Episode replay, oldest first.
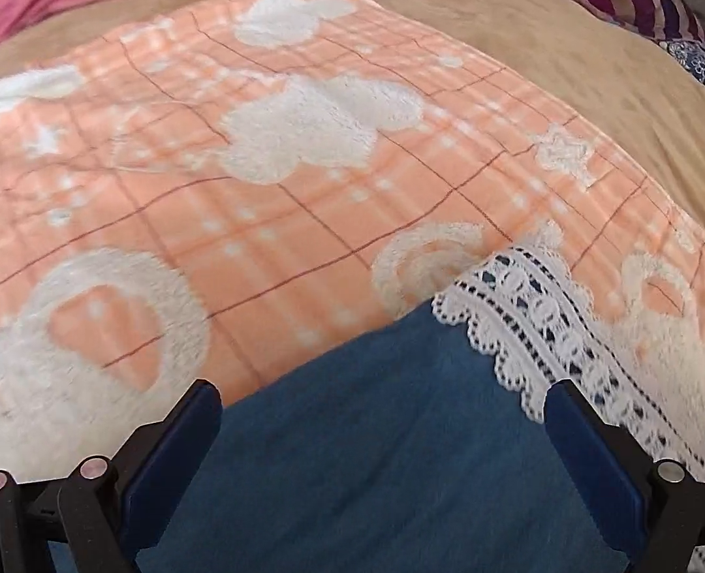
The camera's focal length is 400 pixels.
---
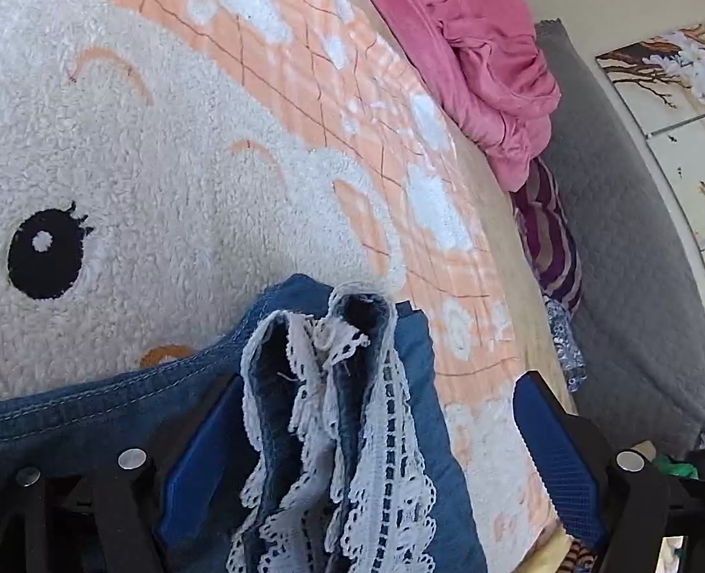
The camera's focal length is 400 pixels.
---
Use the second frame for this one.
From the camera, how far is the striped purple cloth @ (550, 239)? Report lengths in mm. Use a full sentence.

In camera coordinates, the striped purple cloth @ (550, 239) has a depth of 1128mm.

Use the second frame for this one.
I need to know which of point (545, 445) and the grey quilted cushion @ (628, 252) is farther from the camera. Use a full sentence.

Seen from the camera, of point (545, 445) and the grey quilted cushion @ (628, 252) the further one is the grey quilted cushion @ (628, 252).

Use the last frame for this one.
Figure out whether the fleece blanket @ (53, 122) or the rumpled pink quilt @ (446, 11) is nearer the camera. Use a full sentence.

Comparing how far the rumpled pink quilt @ (446, 11) and the fleece blanket @ (53, 122) are from the camera, the nearer is the fleece blanket.

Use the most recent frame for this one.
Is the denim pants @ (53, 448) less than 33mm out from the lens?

No

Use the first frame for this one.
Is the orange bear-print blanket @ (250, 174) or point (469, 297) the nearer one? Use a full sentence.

Of the orange bear-print blanket @ (250, 174) and point (469, 297), the lower depth value goes to point (469, 297).

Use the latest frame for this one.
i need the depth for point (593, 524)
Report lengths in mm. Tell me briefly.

Point (593, 524) lies at roughly 59mm from the camera.

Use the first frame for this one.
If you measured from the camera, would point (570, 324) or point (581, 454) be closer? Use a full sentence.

Comparing point (570, 324) with point (581, 454), the nearer to the camera is point (581, 454).

